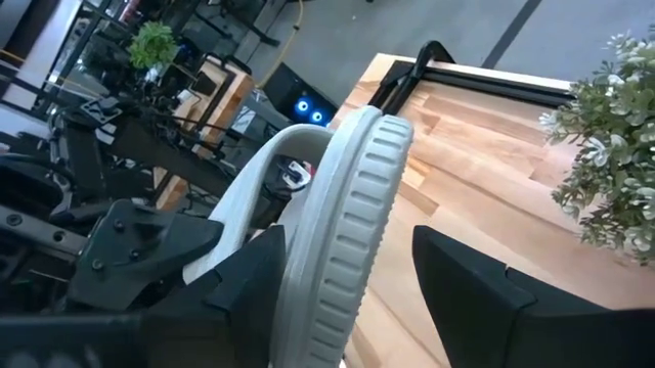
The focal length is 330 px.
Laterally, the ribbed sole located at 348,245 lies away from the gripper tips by 0.4 centimetres to the left.
